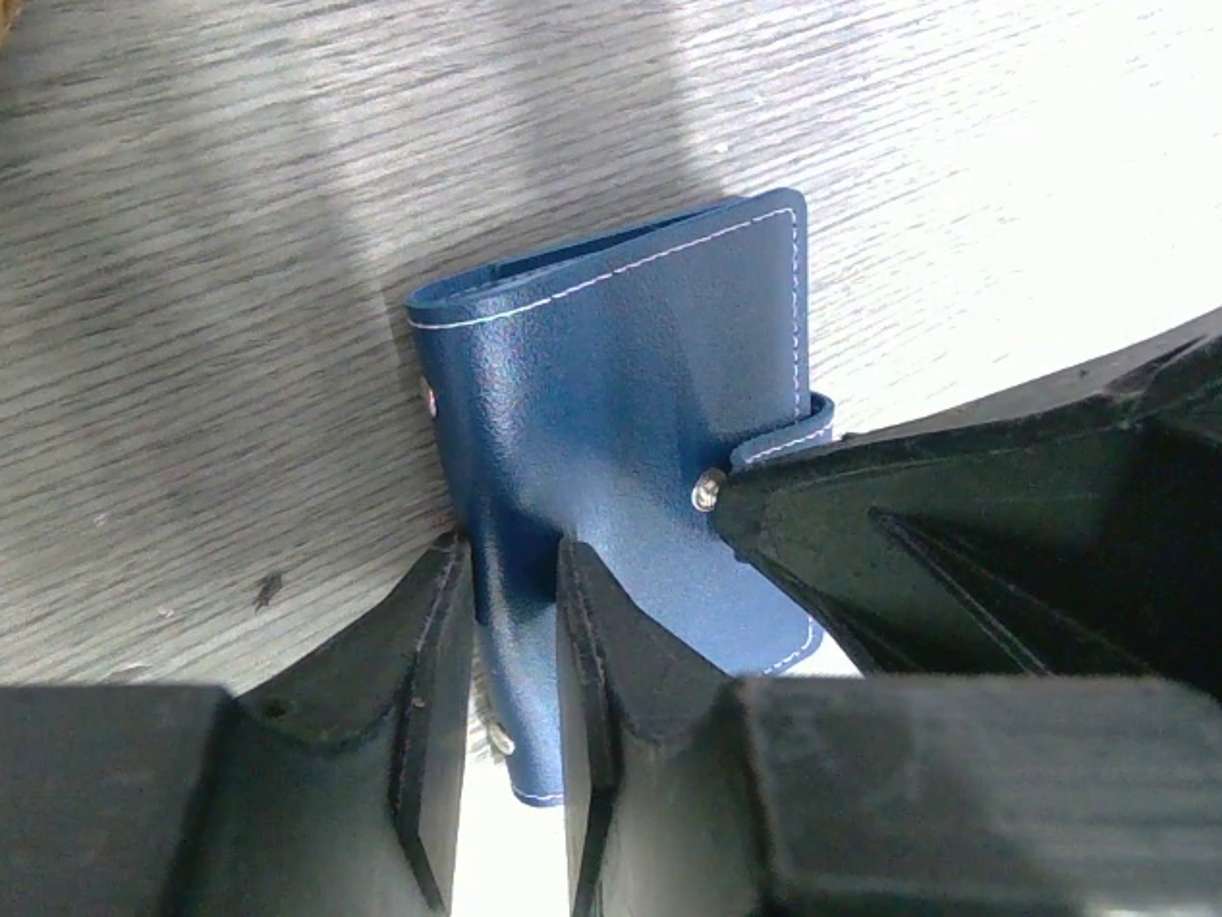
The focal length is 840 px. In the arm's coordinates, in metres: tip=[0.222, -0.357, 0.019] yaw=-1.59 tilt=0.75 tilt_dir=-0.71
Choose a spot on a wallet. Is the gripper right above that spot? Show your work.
Wallet: pixel (611, 348)
Where the gripper would land: (505, 558)
Error right in the image ~ 0.014 m
Error up in the image ~ 0.038 m
Image right, in the arm's axes = (cos(yaw), sin(yaw)) = (cos(-1.59), sin(-1.59)) = (-0.019, -1.000)
Image up, in the arm's axes = (-sin(yaw), cos(yaw)) = (1.000, -0.019)
Move = error right * image right + error up * image up = 0.014 * (-0.019, -1.000) + 0.038 * (1.000, -0.019) = (0.038, -0.015) m
Target = tip + move = (0.222, -0.357) + (0.038, -0.015) = (0.260, -0.372) m
Distance to move = sqrt(0.038**2 + (-0.015)**2) = 0.041 m
Lined up (within 0.02 m)? 0.041 >= 0.02, so no
